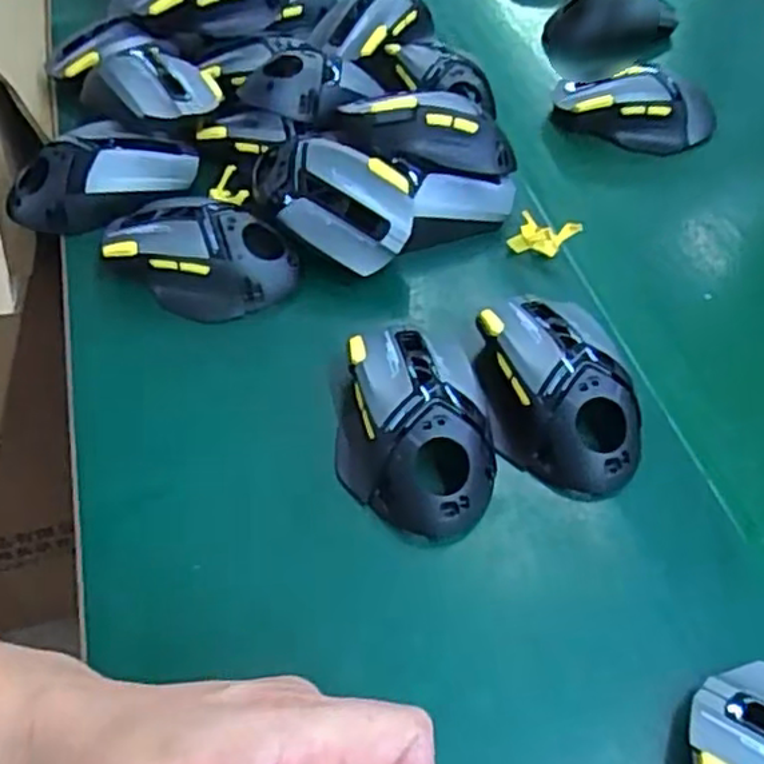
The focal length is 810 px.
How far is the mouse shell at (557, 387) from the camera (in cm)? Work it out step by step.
Endpoints: (568, 302), (568, 498)
Real size ≈ 9.8 cm
Apparent size = 498 − 302 = 196 px
Depth = focal length × real size ÷ apparent size = 810 × 9.8 ÷ 196 = 40.5 cm
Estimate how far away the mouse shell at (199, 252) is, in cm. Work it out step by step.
Endpoints: (106, 228), (293, 290)
Real size ≈ 11.4 cm
Apparent size = √((293 − 106)² + (290 − 228)²) = 197 px
Depth = focal length × real size ÷ apparent size = 810 × 11.4 ÷ 197 = 46.9 cm
